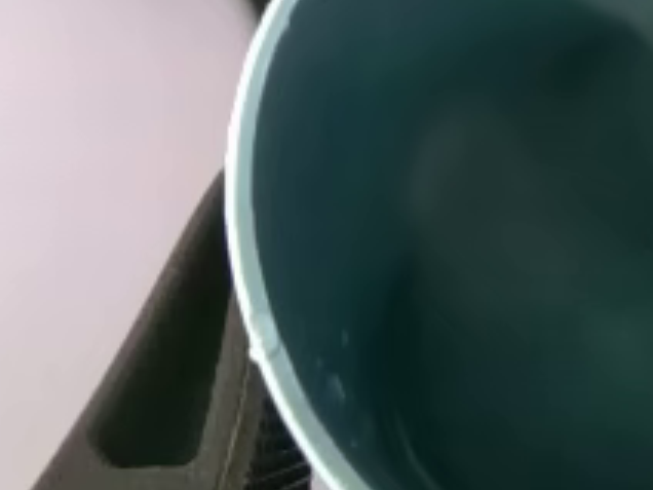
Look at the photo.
1. Need depth of the spot at (x=235, y=41) from the camera.
About 38.4 centimetres.
2. What's the camera's distance to the spot at (x=195, y=97)?
36.5 centimetres, roughly.
3. Compute the depth of the spot at (x=41, y=389) in camera coordinates.
Roughly 30.0 centimetres.
4. depth of the spot at (x=127, y=294)
Around 32.3 centimetres.
